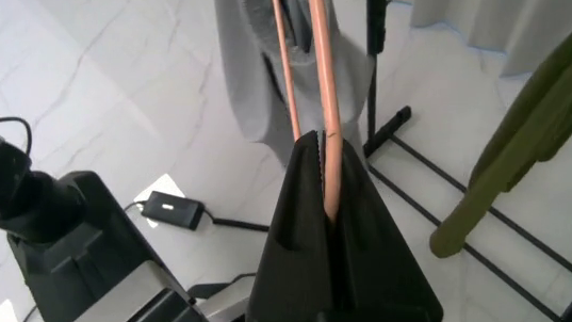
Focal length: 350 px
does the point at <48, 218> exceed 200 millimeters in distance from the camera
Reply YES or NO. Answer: YES.
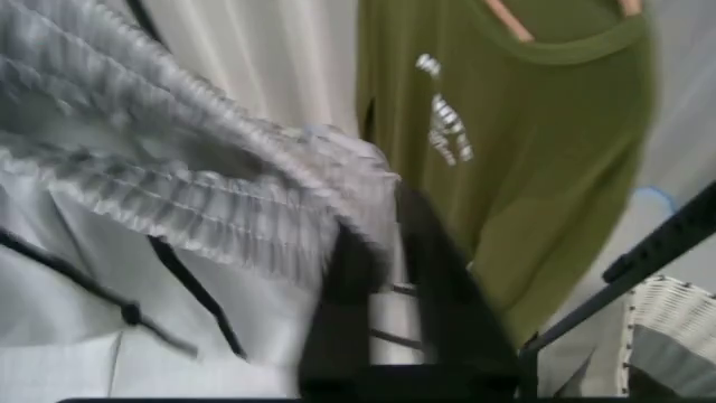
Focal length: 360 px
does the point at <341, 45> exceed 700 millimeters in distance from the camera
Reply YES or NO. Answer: YES.
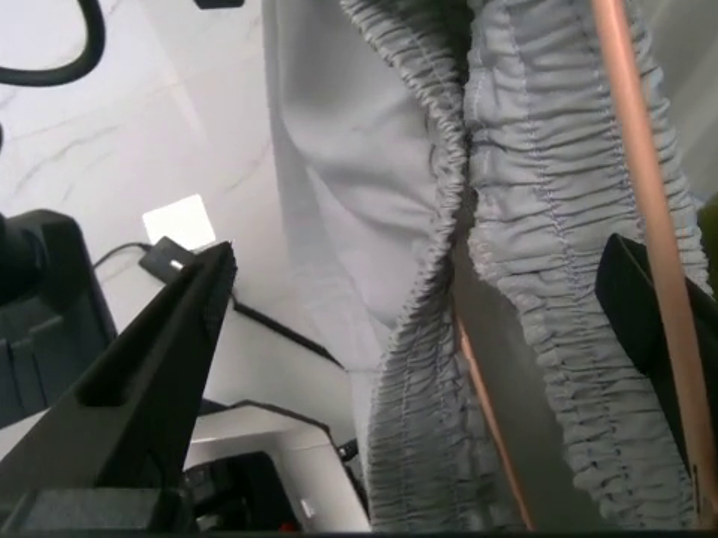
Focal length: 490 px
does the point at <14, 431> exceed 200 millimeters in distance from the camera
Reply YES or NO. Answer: YES.
